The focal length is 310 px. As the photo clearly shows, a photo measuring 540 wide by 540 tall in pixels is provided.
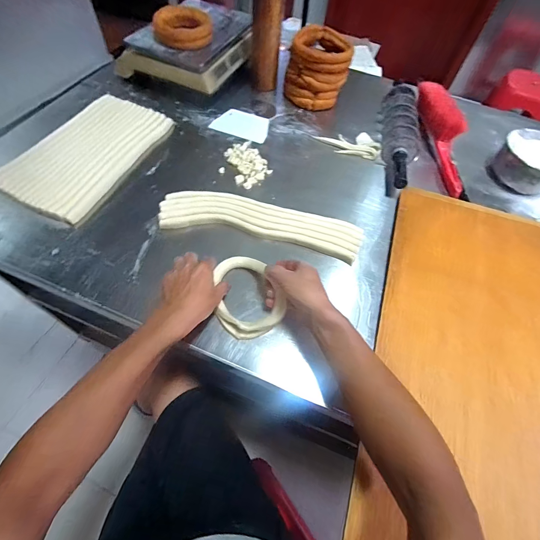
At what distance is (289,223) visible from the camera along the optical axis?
25.87 inches

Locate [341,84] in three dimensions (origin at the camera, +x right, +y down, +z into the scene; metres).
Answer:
(0.204, -0.533, 0.875)

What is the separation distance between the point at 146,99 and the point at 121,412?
32.83 inches

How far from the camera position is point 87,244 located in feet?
1.973

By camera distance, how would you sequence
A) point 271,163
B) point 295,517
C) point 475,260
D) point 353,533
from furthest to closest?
1. point 271,163
2. point 475,260
3. point 295,517
4. point 353,533

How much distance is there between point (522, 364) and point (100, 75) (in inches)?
49.02

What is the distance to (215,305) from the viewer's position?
505mm

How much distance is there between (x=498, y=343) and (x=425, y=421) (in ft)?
1.016

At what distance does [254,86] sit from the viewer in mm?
931

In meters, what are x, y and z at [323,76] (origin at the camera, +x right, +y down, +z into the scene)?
(0.147, -0.534, 0.842)

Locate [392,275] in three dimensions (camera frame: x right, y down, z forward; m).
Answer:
(0.240, 0.011, 0.601)

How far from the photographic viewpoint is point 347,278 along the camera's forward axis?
600 millimetres

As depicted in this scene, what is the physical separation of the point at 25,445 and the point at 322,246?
53.1cm

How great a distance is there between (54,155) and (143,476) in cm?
71.6

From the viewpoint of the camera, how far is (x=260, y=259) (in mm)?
610

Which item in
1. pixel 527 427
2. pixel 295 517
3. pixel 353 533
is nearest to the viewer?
pixel 353 533

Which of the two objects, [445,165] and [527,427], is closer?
[527,427]

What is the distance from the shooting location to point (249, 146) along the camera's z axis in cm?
78.0

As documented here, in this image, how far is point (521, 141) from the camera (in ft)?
2.488

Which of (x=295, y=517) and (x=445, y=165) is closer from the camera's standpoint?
(x=295, y=517)

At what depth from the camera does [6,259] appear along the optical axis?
22.42 inches

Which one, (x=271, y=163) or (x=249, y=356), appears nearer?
(x=249, y=356)

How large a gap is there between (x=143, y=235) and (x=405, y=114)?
0.710 meters
